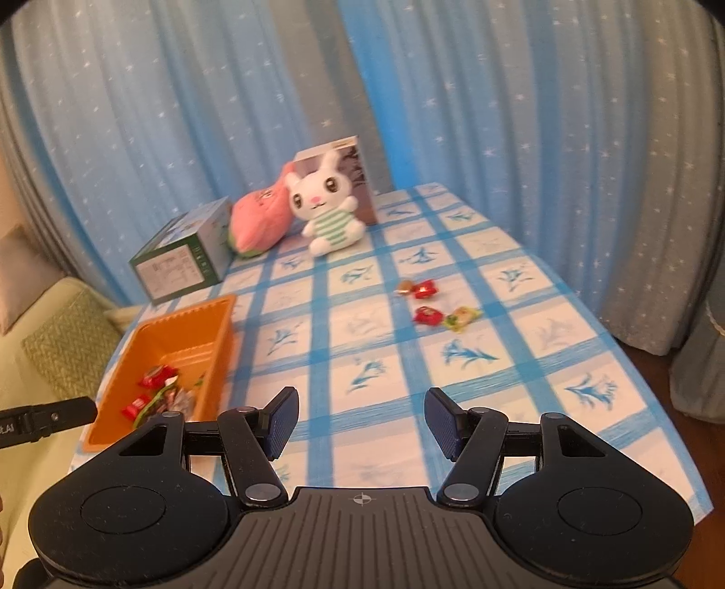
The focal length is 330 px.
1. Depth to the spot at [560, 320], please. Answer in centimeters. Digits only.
37.5
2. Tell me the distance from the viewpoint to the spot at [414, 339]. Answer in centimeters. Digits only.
42.4
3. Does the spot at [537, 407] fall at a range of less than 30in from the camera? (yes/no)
yes
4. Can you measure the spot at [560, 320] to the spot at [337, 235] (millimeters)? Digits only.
417
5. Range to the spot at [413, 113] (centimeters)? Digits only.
75.7
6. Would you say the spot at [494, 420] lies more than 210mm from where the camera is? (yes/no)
no
